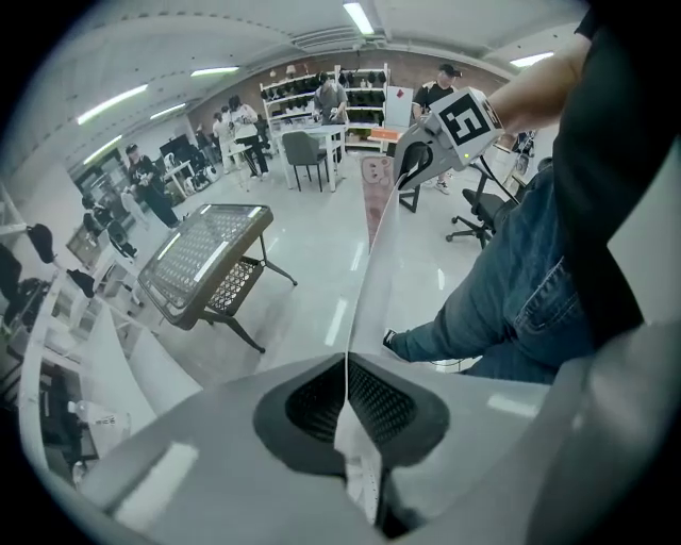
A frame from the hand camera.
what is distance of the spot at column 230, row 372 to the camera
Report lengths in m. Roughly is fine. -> Somewhere near 0.83 m.
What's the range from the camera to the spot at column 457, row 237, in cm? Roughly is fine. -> About 143 cm from the camera.
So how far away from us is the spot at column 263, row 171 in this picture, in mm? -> I'd say 2702 mm.
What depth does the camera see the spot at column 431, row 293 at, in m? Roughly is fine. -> Looks like 1.10 m.
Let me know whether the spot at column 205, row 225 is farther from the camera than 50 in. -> No
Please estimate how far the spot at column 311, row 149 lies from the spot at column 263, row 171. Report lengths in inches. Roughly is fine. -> Estimated: 72 in.
